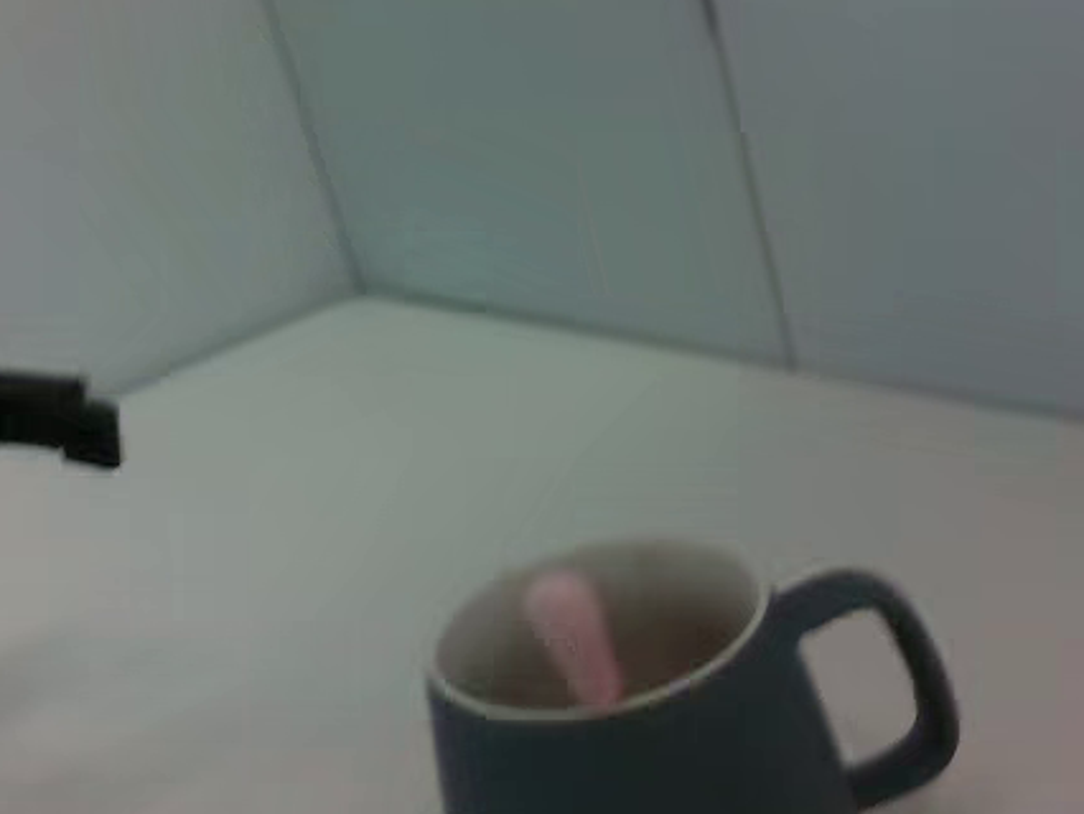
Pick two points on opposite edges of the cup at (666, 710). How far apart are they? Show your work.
Physical size ≈ 12.6 cm
Edges: (428, 710), (958, 710)
Apparent size = 958 - 428 = 530 px
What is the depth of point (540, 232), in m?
0.819
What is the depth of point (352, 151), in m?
0.961
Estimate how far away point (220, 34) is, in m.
0.975
